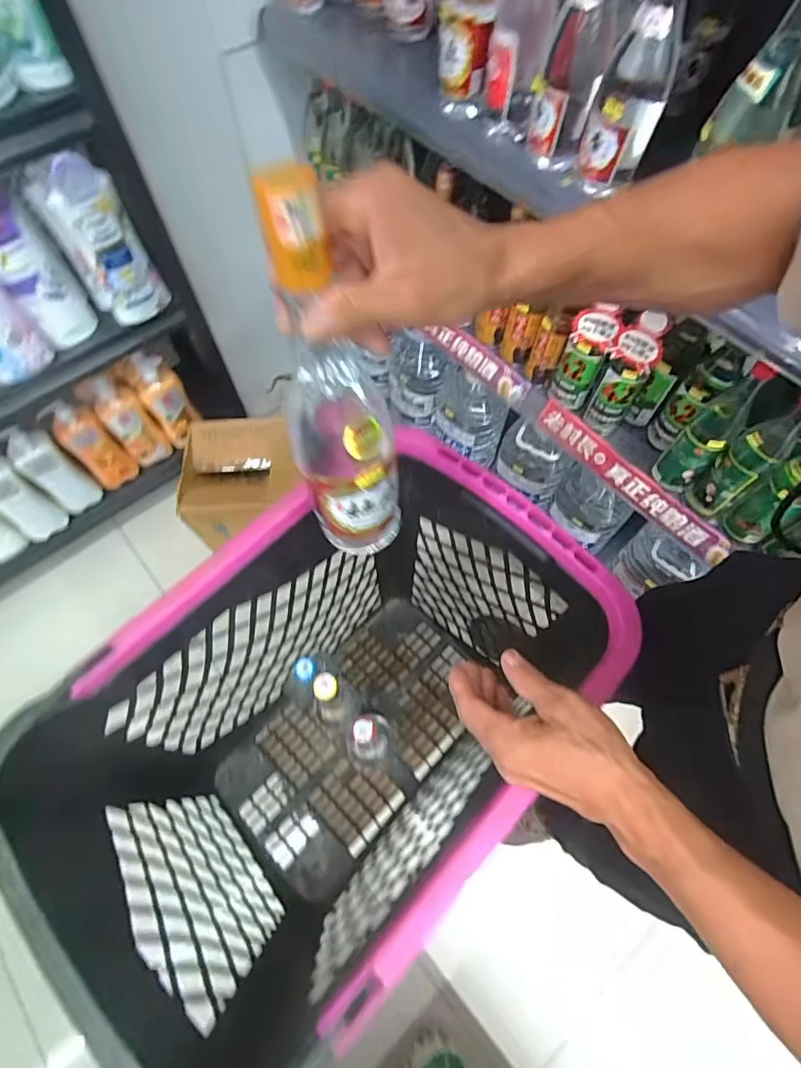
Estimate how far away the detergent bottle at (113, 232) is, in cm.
86.4
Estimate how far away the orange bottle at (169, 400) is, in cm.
118.8
